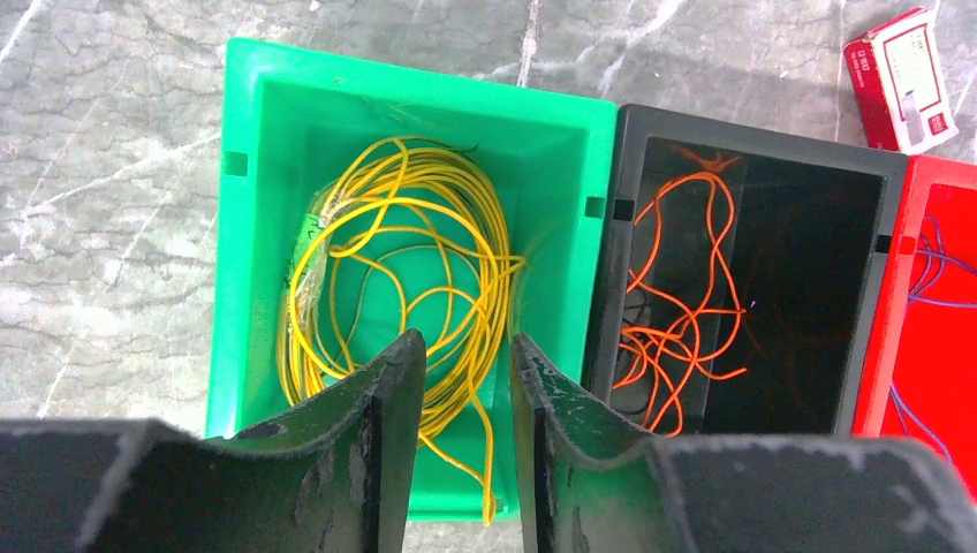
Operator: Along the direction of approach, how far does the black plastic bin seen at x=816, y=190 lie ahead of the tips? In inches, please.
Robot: 3.4
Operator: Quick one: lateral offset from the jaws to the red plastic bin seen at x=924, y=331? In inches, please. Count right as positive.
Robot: 10.0
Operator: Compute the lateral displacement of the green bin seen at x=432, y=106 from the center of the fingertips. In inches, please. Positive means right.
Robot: -0.4
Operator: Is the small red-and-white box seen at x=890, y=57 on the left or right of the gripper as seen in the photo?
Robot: right
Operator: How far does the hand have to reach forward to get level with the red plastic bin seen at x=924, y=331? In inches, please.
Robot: 3.0
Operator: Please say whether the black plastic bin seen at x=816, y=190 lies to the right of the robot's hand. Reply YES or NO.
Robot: YES
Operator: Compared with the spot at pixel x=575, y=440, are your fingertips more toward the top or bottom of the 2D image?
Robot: top
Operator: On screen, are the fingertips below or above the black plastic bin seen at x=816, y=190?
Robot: below
